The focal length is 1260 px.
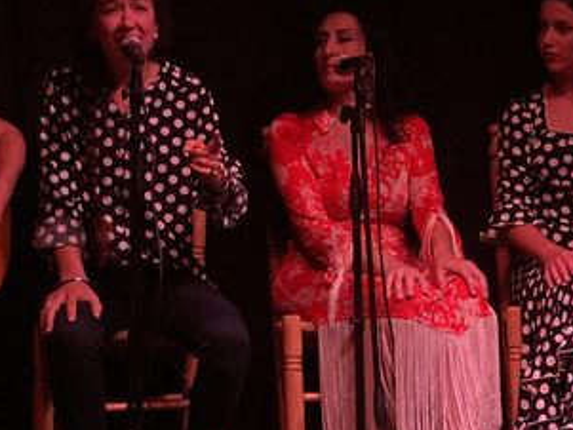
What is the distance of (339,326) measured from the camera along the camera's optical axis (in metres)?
3.34

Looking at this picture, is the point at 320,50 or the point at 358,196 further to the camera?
the point at 320,50

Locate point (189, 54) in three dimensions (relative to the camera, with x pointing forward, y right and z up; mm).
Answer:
(3890, -294, 492)

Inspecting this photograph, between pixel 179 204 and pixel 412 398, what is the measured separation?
32.9 inches

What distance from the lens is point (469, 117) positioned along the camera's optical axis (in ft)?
13.3

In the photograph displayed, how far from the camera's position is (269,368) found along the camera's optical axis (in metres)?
3.91

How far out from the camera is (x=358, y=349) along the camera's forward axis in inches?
118

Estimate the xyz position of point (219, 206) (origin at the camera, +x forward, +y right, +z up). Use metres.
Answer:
(3.43, -0.18, 0.02)

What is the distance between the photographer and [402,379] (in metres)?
3.24

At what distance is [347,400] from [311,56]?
1.09 meters

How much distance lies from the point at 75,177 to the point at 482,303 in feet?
3.74

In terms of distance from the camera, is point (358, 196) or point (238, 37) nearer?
point (358, 196)

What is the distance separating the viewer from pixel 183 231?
3.47 meters

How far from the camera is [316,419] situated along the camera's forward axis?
4.02 meters

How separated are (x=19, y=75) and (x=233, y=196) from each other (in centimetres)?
78

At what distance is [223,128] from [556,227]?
1063mm

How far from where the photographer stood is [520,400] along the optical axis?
336 cm

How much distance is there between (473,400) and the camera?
10.6ft

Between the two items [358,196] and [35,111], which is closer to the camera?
[358,196]

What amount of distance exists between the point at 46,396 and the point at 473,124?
163 cm

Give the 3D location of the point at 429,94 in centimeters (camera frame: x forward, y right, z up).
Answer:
(402, 46, 39)
